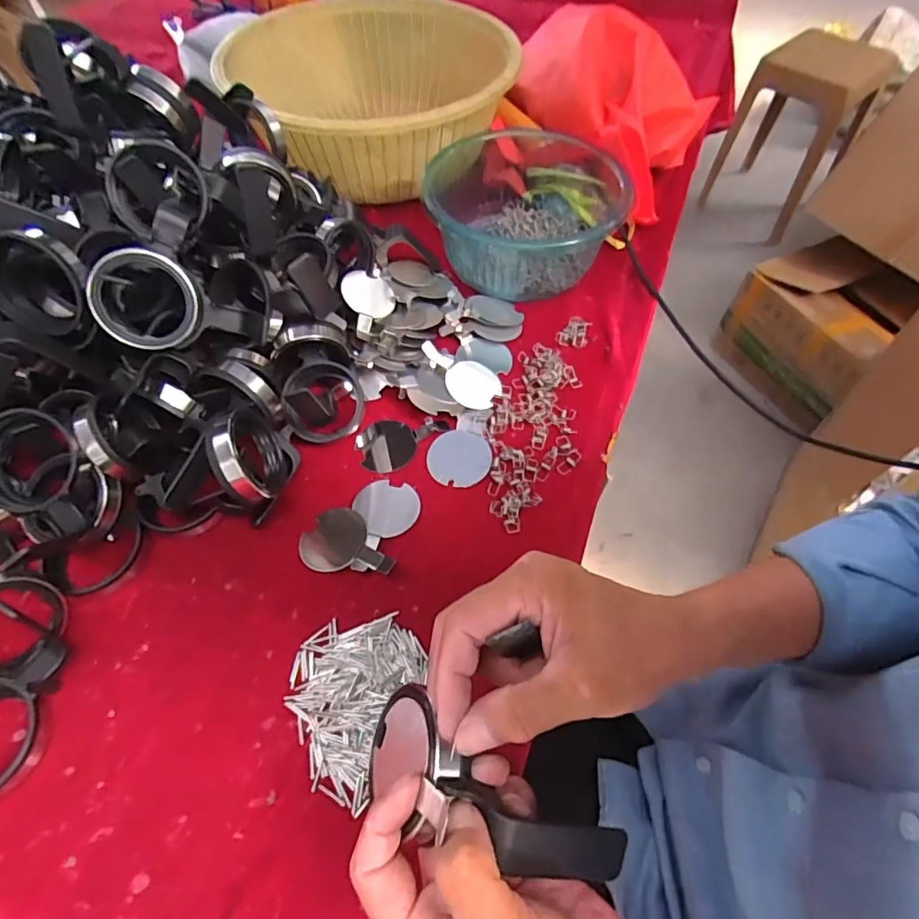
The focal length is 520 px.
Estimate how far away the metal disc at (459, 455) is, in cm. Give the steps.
Opposite edges: (426, 458), (492, 458)
Physical span: about 5.8 cm
Apparent span = 492 - 426 = 66 px
Depth = focal length * physical span / apparent span = 520 * 5.8 / 66 = 45.7 cm
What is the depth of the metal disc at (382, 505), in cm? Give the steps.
Opposite edges: (351, 508), (421, 508)
Physical span: about 5.8 cm
Apparent span = 421 - 351 = 70 px
Depth = focal length * physical span / apparent span = 520 * 5.8 / 70 = 43.1 cm
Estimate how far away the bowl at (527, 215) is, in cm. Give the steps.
Opposite edges: (421, 197), (633, 197)
Physical span: about 23.7 cm
Apparent span = 633 - 421 = 212 px
Depth = focal length * physical span / apparent span = 520 * 23.7 / 212 = 58.1 cm
